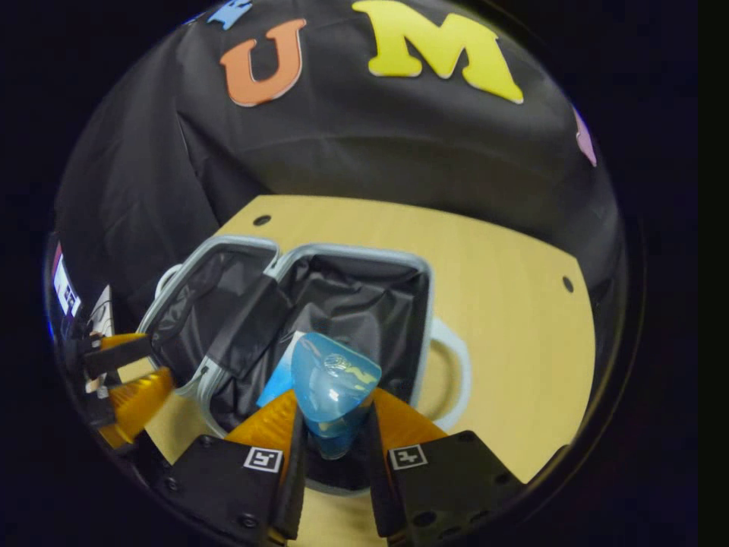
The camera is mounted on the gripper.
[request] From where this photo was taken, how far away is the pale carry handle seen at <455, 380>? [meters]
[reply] It's roughly 0.28 meters from the lens.
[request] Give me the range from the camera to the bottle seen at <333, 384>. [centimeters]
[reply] Roughly 9 centimeters.
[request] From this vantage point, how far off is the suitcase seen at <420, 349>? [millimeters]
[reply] I'd estimate 257 millimeters.
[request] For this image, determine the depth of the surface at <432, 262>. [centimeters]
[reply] Maybe 45 centimeters.
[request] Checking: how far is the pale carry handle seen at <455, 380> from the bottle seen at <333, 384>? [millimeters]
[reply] Straight line: 260 millimeters.
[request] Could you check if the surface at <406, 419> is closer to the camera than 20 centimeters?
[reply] Yep
